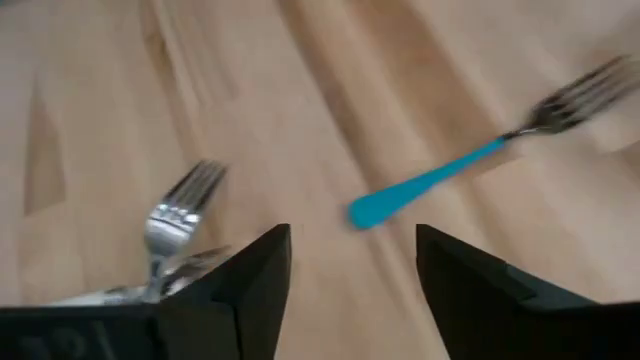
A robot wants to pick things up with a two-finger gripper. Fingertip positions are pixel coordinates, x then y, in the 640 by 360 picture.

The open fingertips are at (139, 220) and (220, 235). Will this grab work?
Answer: Yes

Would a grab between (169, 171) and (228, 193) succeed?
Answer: No

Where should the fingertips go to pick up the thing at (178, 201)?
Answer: [[149, 213], [212, 233]]

